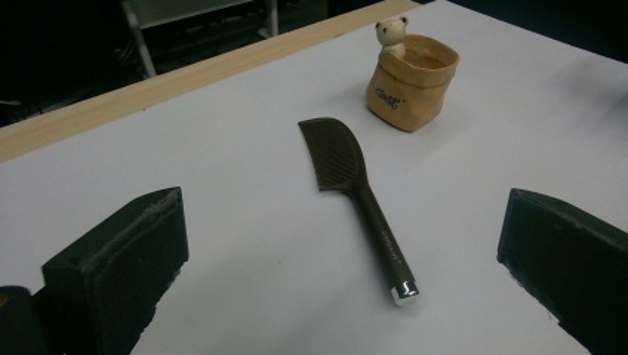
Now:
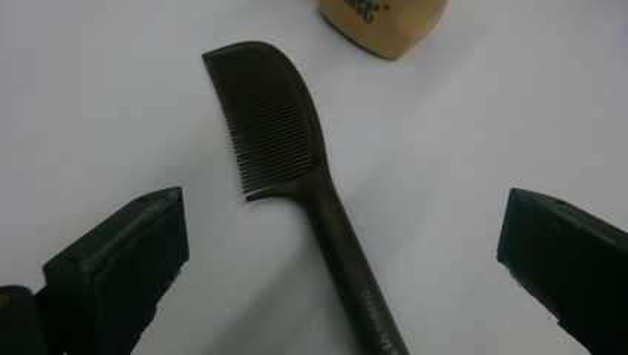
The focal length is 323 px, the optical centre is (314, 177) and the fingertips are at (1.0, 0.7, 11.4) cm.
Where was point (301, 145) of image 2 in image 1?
[351, 165]
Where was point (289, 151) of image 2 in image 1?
[345, 168]
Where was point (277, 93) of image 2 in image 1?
[339, 140]
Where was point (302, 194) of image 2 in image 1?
[351, 189]
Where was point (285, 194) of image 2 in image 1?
[340, 189]
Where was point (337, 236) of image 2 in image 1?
[370, 208]
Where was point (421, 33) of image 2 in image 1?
[427, 117]
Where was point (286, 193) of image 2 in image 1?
[341, 188]
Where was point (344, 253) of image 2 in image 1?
[374, 216]
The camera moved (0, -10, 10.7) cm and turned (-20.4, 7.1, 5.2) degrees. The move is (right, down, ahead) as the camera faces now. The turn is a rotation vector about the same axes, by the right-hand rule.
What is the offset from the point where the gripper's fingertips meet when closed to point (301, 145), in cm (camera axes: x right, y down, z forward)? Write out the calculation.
In image 1: (351, 165)
Lens distortion: small
Corrected for the turn = (351, 165) rotated by (20.4, -7.1, -5.2) degrees = (305, 42)
Parallax in y = 42 − 145 = -103 px
Pixels from centre = 42 − 177 = -135 px
Depth = (focal length × move down − pixels from centre × move ahead) / parallax = (323 × (-10) − (-135) × 10.7) / (-103) = (-3230 − (-1444.5)) / (-103) = -1785.5 / (-103) = 17.3 cm
Right of the camera = (x − centre x) × depth / focal length = (301 − 314) × 17.3 / 323 = -0.7 cm
Down from the camera = (y − centre y) × depth / focal length = (145 − 177) × 17.3 / 323 = -1.7 cm
From the fingertips = (right, down, depth) − fingertips = (-0.7, -1.7, 17.3) − (1.0, 0.7, 11.4) = (-1.7, -2.4, 5.9) cm
Between the fingers? no
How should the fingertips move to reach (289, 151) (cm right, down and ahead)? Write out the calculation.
In image 1: (345, 168)
Lens distortion: small
Corrected for the turn = (345, 168) rotated by (20.4, -7.1, -5.2) degrees = (299, 46)
Parallax in y = 46 − 151 = -105 px
Pixels from centre = 46 − 177 = -131 px
Depth = (focal length × move down − pixels from centre × move ahead) / parallax = (323 × (-10) − (-131) × 10.7) / (-105) = (-3230 − (-1401.7)) / (-105) = -1828.3 / (-105) = 17.4 cm
Right of the camera = (x − centre x) × depth / focal length = (289 − 314) × 17.4 / 323 = -1.3 cm
Down from the camera = (y − centre y) × depth / focal length = (151 − 177) × 17.4 / 323 = -1.4 cm
From the fingertips = (right, down, depth) − fingertips = (-1.3, -1.4, 17.4) − (1.0, 0.7, 11.4) = (-2.3, -2.1, 6.0) cm
Between the fingers? no
